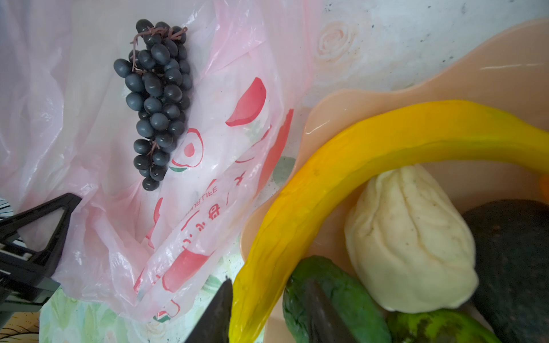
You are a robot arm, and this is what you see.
How far above or below the gripper's pointing line does the banana at pixel [371, 154] sit in the in-hand camera?
[A] 53 mm down
[B] 53 mm up
Answer:
[B] 53 mm up
How far to the left or right of where the gripper is pointing is the banana at pixel [371, 154]?
[A] 54 mm left
[B] 54 mm right
Answer:
[B] 54 mm right
Is the gripper going to be short of the banana at pixel [371, 154] even after moving 20 mm in the direction it points?
[A] Yes
[B] No
Answer:
[A] Yes
